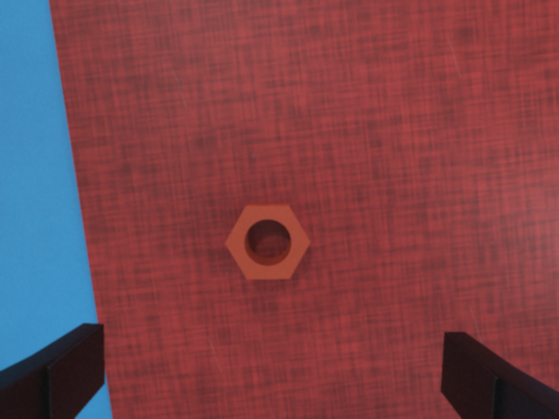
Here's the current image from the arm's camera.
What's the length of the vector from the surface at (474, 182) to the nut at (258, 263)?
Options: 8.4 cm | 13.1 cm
13.1 cm

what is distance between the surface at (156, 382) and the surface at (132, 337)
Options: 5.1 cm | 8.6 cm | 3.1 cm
3.1 cm

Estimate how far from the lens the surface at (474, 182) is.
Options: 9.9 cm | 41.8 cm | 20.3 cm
20.3 cm

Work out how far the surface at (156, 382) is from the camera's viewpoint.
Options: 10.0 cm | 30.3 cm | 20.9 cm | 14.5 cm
20.9 cm

